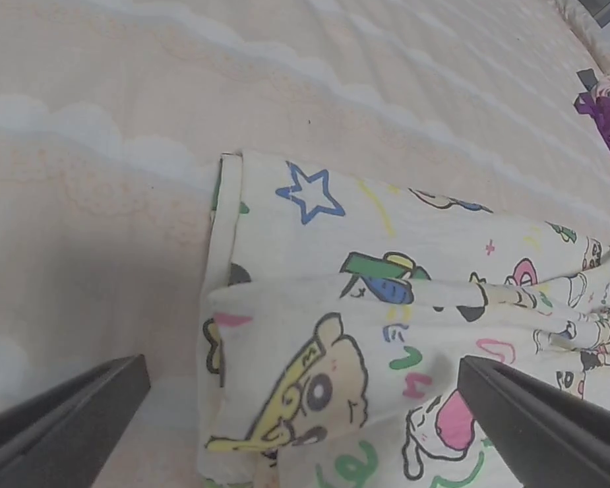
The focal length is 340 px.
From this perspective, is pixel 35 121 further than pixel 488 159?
No

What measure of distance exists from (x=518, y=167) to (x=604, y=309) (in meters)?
0.135

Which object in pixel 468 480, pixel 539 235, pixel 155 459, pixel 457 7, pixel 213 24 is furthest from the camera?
pixel 457 7

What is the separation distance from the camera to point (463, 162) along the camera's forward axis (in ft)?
0.626

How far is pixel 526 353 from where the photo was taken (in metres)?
0.146

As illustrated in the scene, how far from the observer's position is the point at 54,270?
85mm

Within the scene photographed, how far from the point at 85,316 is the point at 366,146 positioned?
5.22 inches

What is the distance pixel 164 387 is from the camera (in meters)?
0.090

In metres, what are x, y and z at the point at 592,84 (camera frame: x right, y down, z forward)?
(0.604, -0.311, 0.536)

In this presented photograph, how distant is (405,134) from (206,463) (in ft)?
0.552

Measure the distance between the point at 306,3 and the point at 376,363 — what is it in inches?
7.99

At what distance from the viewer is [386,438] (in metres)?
0.102

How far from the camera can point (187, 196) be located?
4.39 inches

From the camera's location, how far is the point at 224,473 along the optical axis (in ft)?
0.280

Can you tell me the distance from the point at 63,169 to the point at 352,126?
12.3 cm

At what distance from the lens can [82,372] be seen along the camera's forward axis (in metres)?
0.081

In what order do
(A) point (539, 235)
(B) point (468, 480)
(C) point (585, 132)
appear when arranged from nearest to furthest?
(B) point (468, 480), (A) point (539, 235), (C) point (585, 132)

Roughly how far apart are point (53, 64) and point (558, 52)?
0.833 m

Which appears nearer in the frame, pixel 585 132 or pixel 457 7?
pixel 457 7

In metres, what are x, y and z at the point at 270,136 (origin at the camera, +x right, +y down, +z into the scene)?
(-0.014, -0.043, 0.134)

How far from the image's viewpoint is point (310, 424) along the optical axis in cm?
8.6

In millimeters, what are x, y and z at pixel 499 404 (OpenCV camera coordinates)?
(46, 39, 73)
